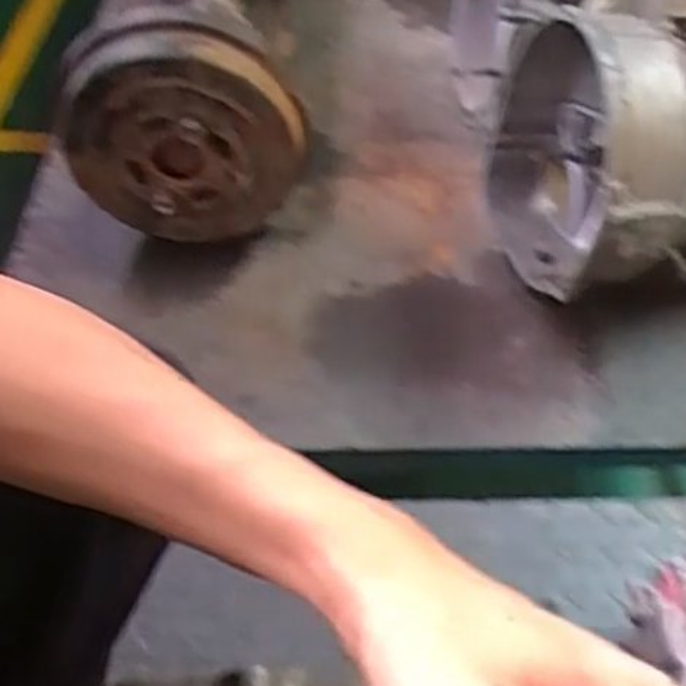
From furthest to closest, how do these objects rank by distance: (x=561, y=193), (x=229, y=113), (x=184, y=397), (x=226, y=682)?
(x=561, y=193) → (x=229, y=113) → (x=226, y=682) → (x=184, y=397)

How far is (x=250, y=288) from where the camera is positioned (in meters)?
0.933

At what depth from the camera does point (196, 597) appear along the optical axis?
73.4 cm

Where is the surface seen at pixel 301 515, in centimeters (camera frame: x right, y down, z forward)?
(-1.3, 5.6, 28.3)

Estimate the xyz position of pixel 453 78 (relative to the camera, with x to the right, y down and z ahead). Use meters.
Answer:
(0.143, -0.344, 1.110)

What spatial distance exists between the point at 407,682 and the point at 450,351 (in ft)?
2.127

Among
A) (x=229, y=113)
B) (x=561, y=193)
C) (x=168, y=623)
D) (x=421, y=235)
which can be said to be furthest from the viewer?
(x=421, y=235)

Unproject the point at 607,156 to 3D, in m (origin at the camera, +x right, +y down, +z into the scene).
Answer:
(0.273, -0.192, 0.879)

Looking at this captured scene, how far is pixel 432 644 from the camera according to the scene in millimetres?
235

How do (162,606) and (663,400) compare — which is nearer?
(162,606)

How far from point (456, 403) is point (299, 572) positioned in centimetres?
56.1

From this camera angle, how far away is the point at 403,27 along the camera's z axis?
1257mm

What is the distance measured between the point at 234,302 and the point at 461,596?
2.317 ft

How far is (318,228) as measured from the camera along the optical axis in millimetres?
975

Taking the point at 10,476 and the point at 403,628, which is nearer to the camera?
the point at 403,628

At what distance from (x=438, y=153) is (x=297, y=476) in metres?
0.809

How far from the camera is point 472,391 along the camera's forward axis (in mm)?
845

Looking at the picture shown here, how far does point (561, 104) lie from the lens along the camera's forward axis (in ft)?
2.992

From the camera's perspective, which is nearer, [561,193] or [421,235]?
[561,193]

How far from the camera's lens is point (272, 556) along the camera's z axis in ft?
0.969

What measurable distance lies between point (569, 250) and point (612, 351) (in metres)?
0.114

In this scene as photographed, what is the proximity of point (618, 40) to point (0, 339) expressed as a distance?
57.0cm

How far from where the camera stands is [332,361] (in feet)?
2.821
